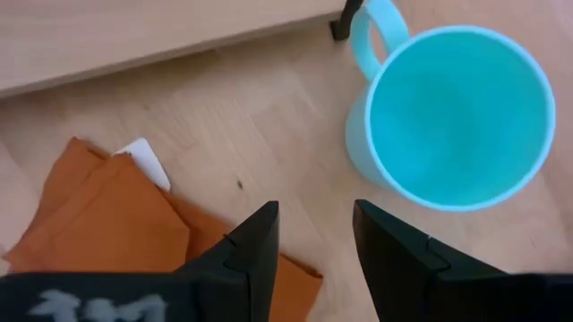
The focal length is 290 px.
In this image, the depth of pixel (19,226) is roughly 24.0 cm.
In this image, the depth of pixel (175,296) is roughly 3.5 cm.
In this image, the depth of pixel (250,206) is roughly 23.0 cm.
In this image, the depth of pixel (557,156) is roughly 21.7 cm.
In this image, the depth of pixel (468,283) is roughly 4.8 cm.
